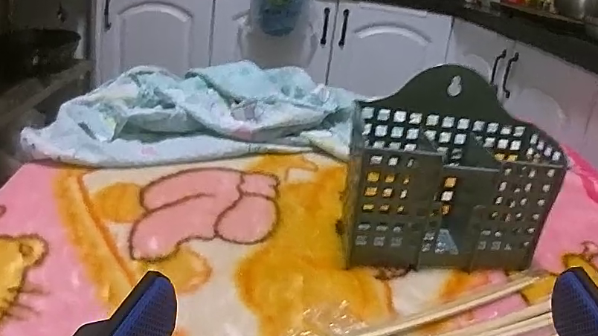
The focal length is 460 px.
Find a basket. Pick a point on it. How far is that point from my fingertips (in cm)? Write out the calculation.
Where the fingertips would meet: pixel (356, 274), depth: about 13.1 cm
Basket: pixel (450, 183), depth: about 36.2 cm
Forward = object depth - fingertip depth = 36.2 - 13.1 = 23.1 cm
Right of the fingertips: about 7.5 cm
Down from the fingertips: about -1.2 cm
Straight-line distance = sqrt(forward^2 + right^2 + down^2) = sqrt(23.1^2 + 7.5^2 + (-1.2)^2) = 24.3 cm
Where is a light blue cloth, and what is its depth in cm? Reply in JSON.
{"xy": [152, 116], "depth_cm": 51.2}
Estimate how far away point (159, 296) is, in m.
0.098
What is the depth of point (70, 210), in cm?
36.6
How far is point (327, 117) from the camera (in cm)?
61.6
